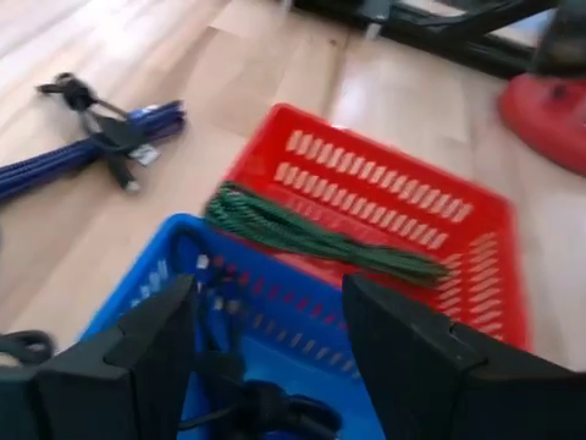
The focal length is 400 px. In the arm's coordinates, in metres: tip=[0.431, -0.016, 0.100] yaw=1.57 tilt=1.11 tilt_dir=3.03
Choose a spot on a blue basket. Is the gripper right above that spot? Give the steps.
Blue basket: pixel (296, 340)
Going straight down, the gripper lands at: (224, 389)
Offset right in the picture ≈ 0.038 m
Offset up in the picture ≈ 0.031 m
Picture right, in the arm's axes = (cos(yaw), sin(yaw)) = (cos(1.57), sin(1.57)) = (0.001, 1.000)
Picture up, in the arm's axes = (-sin(yaw), cos(yaw)) = (-1.000, 0.001)
Move = offset right × picture right + offset up × picture up = 0.038 × (0.001, 1.000) + 0.031 × (-1.000, 0.001) = (-0.031, 0.038) m
Goal = tip + move = (0.431, -0.016) + (-0.031, 0.038) = (0.400, 0.022) m
Length of the move = √((-0.031)² + 0.038²) = 0.049 m
Lined up (within 0.02 m)? 0.049 ≥ 0.02, so no
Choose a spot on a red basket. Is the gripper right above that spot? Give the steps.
Red basket: pixel (382, 197)
Going straight down, the gripper lands at: (224, 389)
Offset right in the picture ≈ 0.098 m
Offset up in the picture ≈ 0.125 m
Picture right, in the arm's axes = (cos(yaw), sin(yaw)) = (cos(1.57), sin(1.57)) = (0.001, 1.000)
Picture up, in the arm's axes = (-sin(yaw), cos(yaw)) = (-1.000, 0.001)
Move = offset right × picture right + offset up × picture up = 0.098 × (0.001, 1.000) + 0.125 × (-1.000, 0.001) = (-0.125, 0.098) m
Goal = tip + move = (0.431, -0.016) + (-0.125, 0.098) = (0.306, 0.082) m
Length of the move = √((-0.125)² + 0.098²) = 0.159 m
Lined up (within 0.02 m)? 0.159 ≥ 0.02, so no
